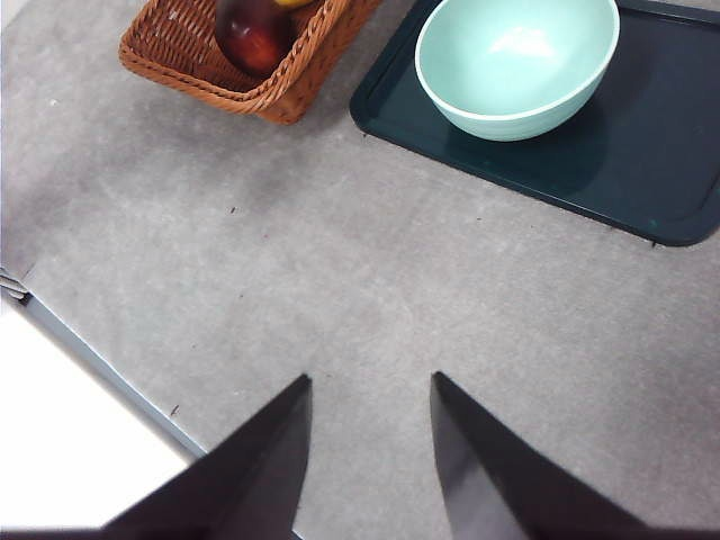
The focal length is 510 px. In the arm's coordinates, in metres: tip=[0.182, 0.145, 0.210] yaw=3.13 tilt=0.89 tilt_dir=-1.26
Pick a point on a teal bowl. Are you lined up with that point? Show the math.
Teal bowl: pixel (509, 68)
Where the gripper would land if lowered vertically: (492, 465)
Error right in the picture ≈ 0.041 m
Error up in the picture ≈ 0.266 m
Picture right, in the arm's axes = (cos(yaw), sin(yaw)) = (cos(3.13), sin(3.13)) = (-1.000, 0.012)
Picture up, in the arm's axes = (-sin(yaw), cos(yaw)) = (-0.012, -1.000)
Move = error right × picture right + error up × picture up = 0.041 × (-1.000, 0.012) + 0.266 × (-0.012, -1.000) = (-0.044, -0.266) m
Target = tip + move = (0.182, 0.145) + (-0.044, -0.266) = (0.138, -0.121) m
Distance to move = √((-0.044)² + (-0.266)²) = 0.270 m
Lined up (within 0.02 m)? 0.270 ≥ 0.02, so no
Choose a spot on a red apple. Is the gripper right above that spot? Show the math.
Red apple: pixel (253, 28)
Where the gripper would land if lowered vertically: (492, 465)
Error right in the picture ≈ -0.143 m
Error up in the picture ≈ 0.319 m
Picture right, in the arm's axes = (cos(yaw), sin(yaw)) = (cos(3.13), sin(3.13)) = (-1.000, 0.012)
Picture up, in the arm's axes = (-sin(yaw), cos(yaw)) = (-0.012, -1.000)
Move = error right × picture right + error up × picture up = -0.143 × (-1.000, 0.012) + 0.319 × (-0.012, -1.000) = (0.139, -0.321) m
Target = tip + move = (0.182, 0.145) + (0.139, -0.321) = (0.321, -0.176) m
Distance to move = √(0.139² + (-0.321)²) = 0.350 m
Lined up (within 0.02 m)? 0.350 ≥ 0.02, so no
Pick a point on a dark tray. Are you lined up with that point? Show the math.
Dark tray: pixel (633, 163)
Where the gripper would land if lowered vertically: (492, 465)
Error right in the picture ≈ 0.105 m
Error up in the picture ≈ 0.172 m
Picture right, in the arm's axes = (cos(yaw), sin(yaw)) = (cos(3.13), sin(3.13)) = (-1.000, 0.012)
Picture up, in the arm's axes = (-sin(yaw), cos(yaw)) = (-0.012, -1.000)
Move = error right × picture right + error up × picture up = 0.105 × (-1.000, 0.012) + 0.172 × (-0.012, -1.000) = (-0.107, -0.171) m
Target = tip + move = (0.182, 0.145) + (-0.107, -0.171) = (0.075, -0.026) m
Distance to move = √((-0.107)² + (-0.171)²) = 0.202 m
Lined up (within 0.02 m)? 0.202 ≥ 0.02, so no
